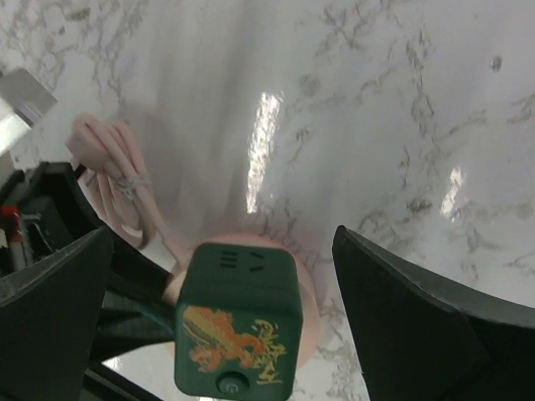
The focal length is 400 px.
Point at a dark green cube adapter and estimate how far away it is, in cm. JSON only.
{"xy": [238, 331], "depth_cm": 17.1}
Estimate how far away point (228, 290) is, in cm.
17.8
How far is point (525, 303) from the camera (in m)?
0.21
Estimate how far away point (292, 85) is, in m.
0.25
